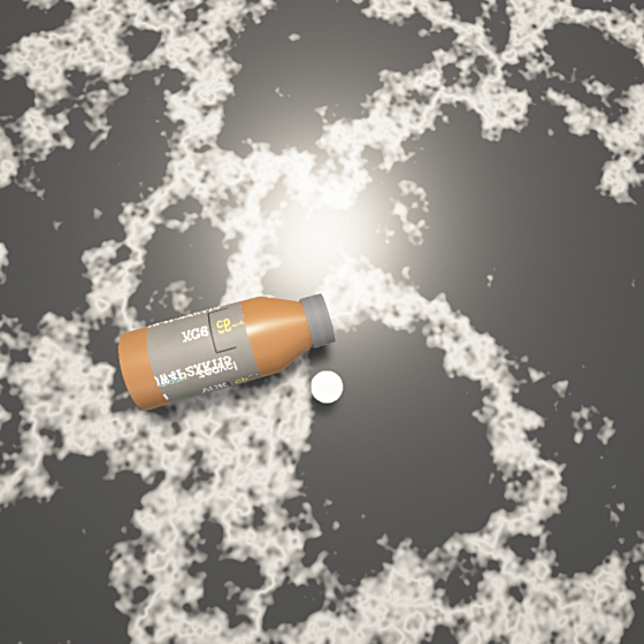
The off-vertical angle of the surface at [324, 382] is 90°.
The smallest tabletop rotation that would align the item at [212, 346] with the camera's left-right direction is 16°.
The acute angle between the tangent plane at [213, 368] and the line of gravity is 58°.
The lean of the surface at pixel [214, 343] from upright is 89°.
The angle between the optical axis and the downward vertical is 8°.
